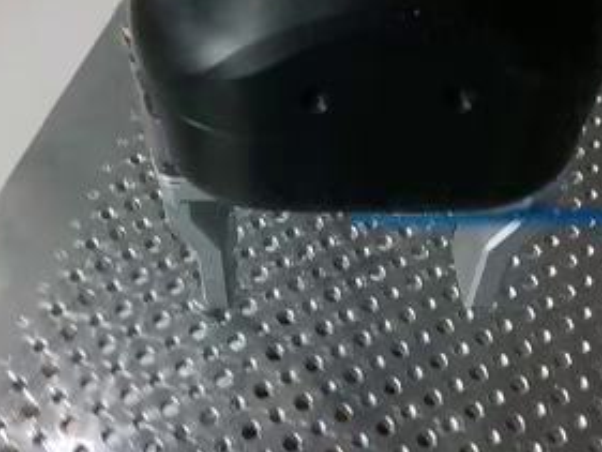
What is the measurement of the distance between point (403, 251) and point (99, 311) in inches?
6.44

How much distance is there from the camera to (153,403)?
0.999 feet

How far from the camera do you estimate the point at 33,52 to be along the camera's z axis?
1.388 ft

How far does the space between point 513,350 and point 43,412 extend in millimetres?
231

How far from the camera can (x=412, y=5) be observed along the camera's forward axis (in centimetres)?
7.1

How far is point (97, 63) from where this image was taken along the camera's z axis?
0.416 metres

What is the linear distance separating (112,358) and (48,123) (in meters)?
0.157

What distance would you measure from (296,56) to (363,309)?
27.2 cm

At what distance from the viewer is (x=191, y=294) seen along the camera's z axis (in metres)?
0.335

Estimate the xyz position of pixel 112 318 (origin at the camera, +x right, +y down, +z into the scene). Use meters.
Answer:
(-0.095, 0.046, 0.326)

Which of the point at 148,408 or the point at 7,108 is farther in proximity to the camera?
the point at 7,108

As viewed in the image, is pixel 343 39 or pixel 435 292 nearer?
pixel 343 39

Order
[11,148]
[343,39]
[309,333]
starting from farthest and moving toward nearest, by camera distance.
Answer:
[11,148] → [309,333] → [343,39]

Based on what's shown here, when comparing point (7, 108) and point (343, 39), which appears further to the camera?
point (7, 108)

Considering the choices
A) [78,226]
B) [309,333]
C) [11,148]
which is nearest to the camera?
[309,333]

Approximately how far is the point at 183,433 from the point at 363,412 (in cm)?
8.5

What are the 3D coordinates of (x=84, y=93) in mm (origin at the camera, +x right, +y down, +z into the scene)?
(-133, -81, 403)

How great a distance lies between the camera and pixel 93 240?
350mm

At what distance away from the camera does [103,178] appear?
0.371 m

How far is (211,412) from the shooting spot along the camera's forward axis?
305 millimetres

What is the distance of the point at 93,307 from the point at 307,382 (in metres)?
0.115

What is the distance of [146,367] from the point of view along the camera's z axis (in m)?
0.313

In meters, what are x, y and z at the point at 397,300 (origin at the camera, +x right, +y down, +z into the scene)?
(0.051, 0.039, 0.341)
